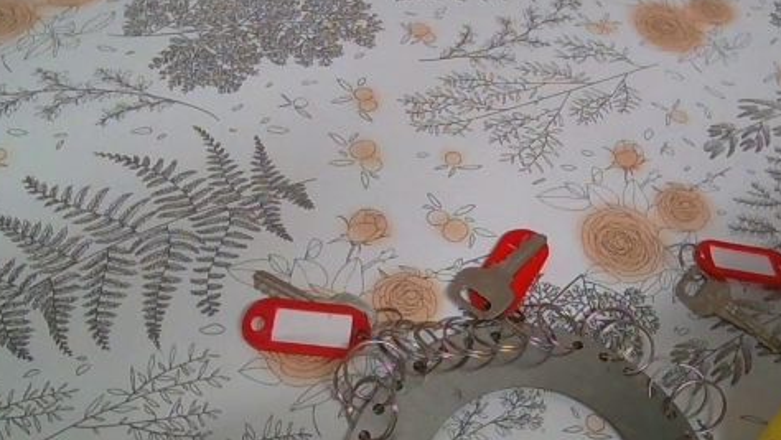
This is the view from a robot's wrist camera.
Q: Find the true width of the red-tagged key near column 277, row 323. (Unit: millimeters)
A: Around 21 mm, I'd say.
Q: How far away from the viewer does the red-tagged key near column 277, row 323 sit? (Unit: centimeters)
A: Its depth is about 24.8 cm.
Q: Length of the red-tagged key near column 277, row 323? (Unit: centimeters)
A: About 4.9 cm.
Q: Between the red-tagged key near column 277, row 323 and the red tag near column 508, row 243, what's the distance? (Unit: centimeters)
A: approx 10.5 cm
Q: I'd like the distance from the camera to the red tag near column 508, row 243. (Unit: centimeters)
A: Somewhere near 28.5 cm.
